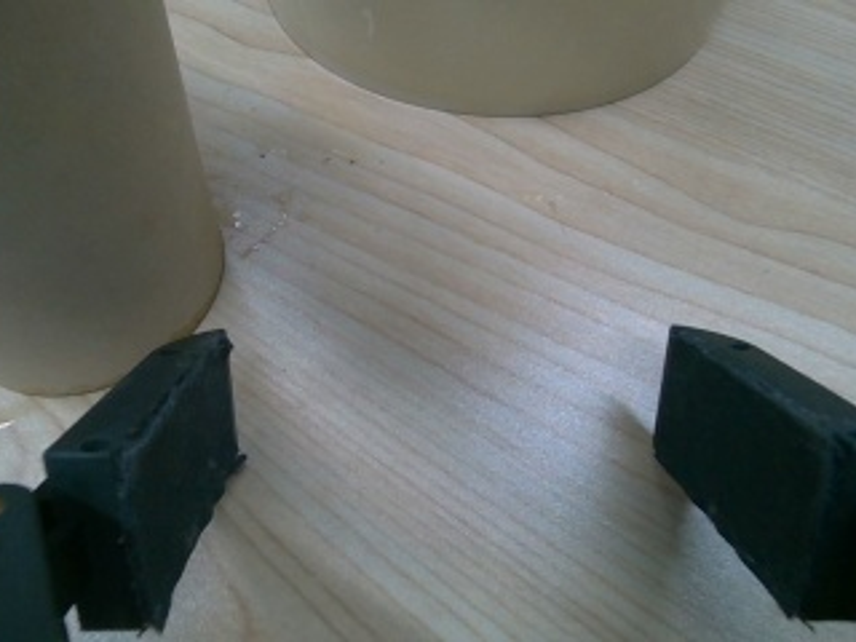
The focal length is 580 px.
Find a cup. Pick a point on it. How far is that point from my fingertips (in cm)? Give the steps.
Where the fingertips would meet: at (443, 354), depth ≈ 11.2 cm
Cup: at (472, 57), depth ≈ 13.4 cm
Forward = object depth - fingertip depth = 13.4 - 11.2 = 2.2 cm
Right of the fingertips ≈ 0.8 cm
Down from the fingertips ≈ -6.7 cm
Distance = √(forward² + right² + down²) = √(2.2² + 0.8² + (-6.7)²) = 7.1 cm
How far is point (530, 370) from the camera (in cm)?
11.1
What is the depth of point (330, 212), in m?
0.129
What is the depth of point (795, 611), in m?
0.064
